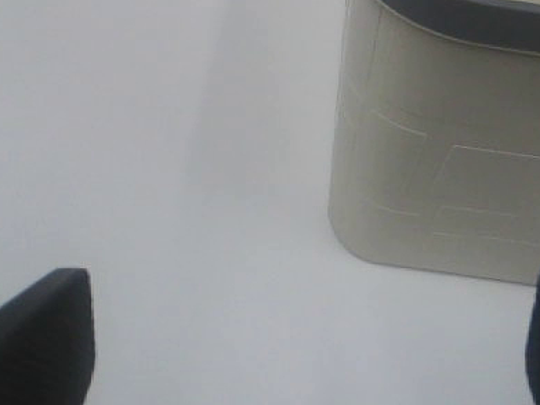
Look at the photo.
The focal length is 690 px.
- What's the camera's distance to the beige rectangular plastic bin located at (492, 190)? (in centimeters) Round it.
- 31 cm
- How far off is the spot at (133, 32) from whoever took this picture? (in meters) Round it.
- 0.48 m
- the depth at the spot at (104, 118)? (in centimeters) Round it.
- 44 cm
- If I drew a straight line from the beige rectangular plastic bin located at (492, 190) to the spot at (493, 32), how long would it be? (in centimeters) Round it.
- 10 cm
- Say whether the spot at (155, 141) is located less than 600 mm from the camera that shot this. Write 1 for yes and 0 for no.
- 1
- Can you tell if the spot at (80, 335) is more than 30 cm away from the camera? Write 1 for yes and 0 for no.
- 0
